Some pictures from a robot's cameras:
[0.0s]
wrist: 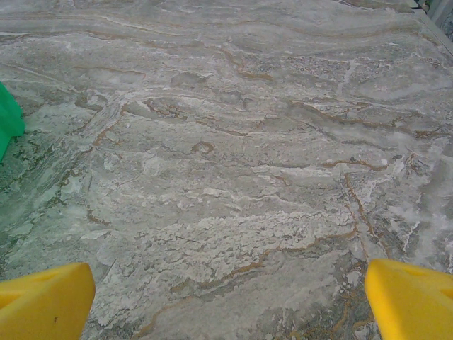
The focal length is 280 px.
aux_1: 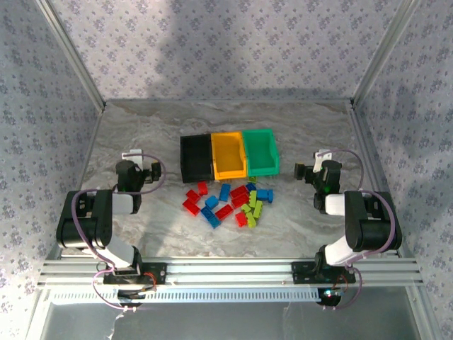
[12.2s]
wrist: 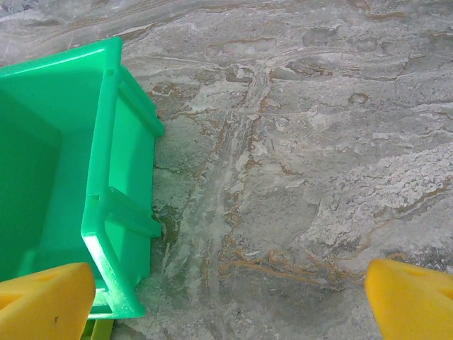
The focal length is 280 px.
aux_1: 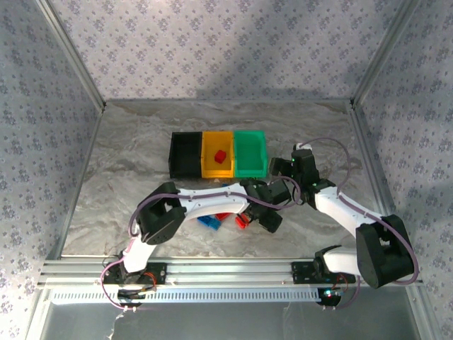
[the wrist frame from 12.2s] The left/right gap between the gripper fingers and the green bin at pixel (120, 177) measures 7.3 centimeters to the left.
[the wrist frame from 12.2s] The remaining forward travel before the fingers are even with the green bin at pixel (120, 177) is 9.7 centimeters.
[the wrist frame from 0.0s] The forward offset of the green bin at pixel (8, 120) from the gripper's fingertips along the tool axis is 11.7 centimeters.
